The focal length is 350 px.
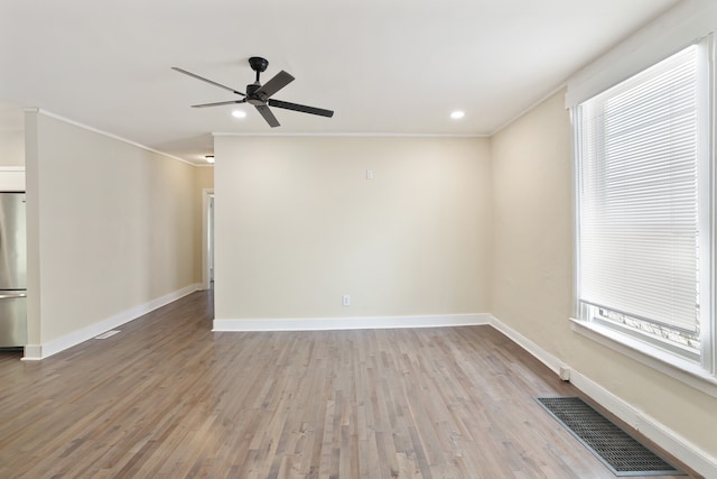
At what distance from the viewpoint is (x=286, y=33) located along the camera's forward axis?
2.22 meters

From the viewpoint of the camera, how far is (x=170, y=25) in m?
2.12

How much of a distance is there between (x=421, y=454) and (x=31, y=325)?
412 cm

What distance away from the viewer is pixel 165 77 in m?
2.86

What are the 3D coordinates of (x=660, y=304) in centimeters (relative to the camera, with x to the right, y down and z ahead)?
(189, 41, 220)

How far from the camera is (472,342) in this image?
4090mm

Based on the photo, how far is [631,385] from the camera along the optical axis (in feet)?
7.81

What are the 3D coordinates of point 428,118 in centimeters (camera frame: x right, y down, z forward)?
(80, -138, 402)

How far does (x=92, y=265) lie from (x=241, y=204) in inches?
77.2

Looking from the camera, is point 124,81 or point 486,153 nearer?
point 124,81

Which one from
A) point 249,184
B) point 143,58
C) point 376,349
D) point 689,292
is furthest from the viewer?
point 249,184

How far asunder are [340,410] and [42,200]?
12.3 feet

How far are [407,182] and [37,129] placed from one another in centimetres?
414

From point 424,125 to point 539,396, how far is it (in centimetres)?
310

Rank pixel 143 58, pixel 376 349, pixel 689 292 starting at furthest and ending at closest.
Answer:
pixel 376 349 → pixel 143 58 → pixel 689 292

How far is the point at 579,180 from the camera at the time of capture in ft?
9.63

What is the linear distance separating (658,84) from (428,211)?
9.07 feet

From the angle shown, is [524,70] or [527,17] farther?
[524,70]

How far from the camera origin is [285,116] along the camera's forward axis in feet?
12.8

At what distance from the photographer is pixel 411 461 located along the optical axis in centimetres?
203

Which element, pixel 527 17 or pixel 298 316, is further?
pixel 298 316

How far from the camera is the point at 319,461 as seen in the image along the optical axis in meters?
2.03

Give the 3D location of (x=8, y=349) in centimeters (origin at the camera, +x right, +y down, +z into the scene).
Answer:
(-387, 121, 388)
